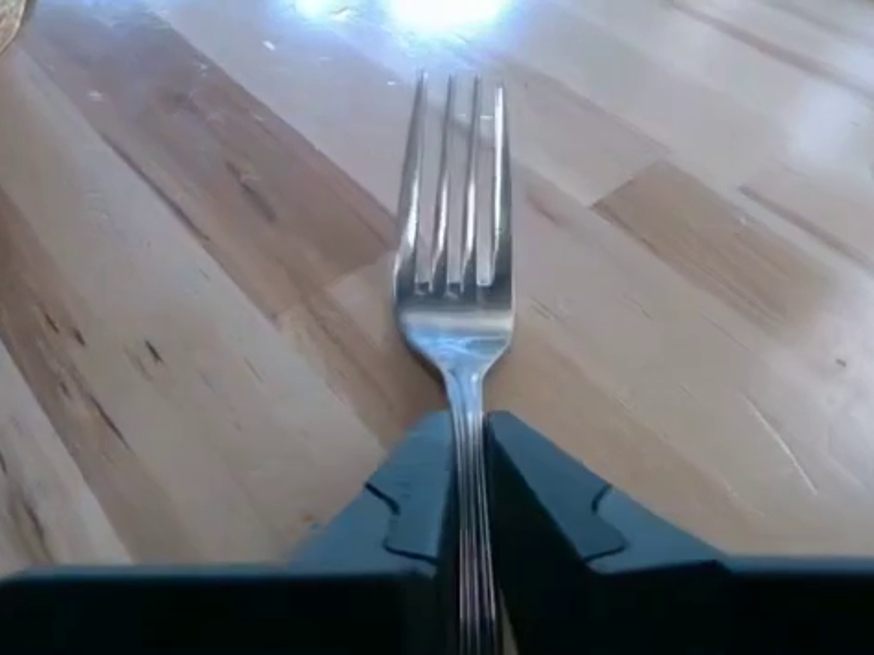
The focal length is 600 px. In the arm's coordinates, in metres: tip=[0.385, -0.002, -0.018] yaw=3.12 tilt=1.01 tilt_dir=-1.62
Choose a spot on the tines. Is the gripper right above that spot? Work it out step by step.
Tines: at (455, 258)
Spot straight below the gripper: (475, 436)
Offset right in the image: about -0.003 m
Offset up in the image: about 0.043 m
Image right, in the arm's axes = (cos(yaw), sin(yaw)) = (cos(3.12), sin(3.12)) = (-1.000, 0.022)
Image up, in the arm's axes = (-sin(yaw), cos(yaw)) = (-0.022, -1.000)
Move = offset right * image right + offset up * image up = -0.003 * (-1.000, 0.022) + 0.043 * (-0.022, -1.000) = (0.002, -0.043) m
Goal = tip + move = (0.385, -0.002) + (0.002, -0.043) = (0.387, -0.045) m
Distance to move = sqrt(0.002^2 + (-0.043)^2) = 0.043 m
Lined up (within 0.02 m)? 0.043 >= 0.02, so no
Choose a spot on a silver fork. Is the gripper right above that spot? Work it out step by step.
Silver fork: at (455, 328)
Spot straight below the gripper: (475, 436)
Offset right in the image: about -0.003 m
Offset up in the image: about 0.022 m
Image right, in the arm's axes = (cos(yaw), sin(yaw)) = (cos(3.12), sin(3.12)) = (-1.000, 0.022)
Image up, in the arm's axes = (-sin(yaw), cos(yaw)) = (-0.022, -1.000)
Move = offset right * image right + offset up * image up = -0.003 * (-1.000, 0.022) + 0.022 * (-0.022, -1.000) = (0.003, -0.022) m
Goal = tip + move = (0.385, -0.002) + (0.003, -0.022) = (0.388, -0.024) m
Distance to move = sqrt(0.003^2 + (-0.022)^2) = 0.022 m
Lined up (within 0.02 m)? 0.022 >= 0.02, so no
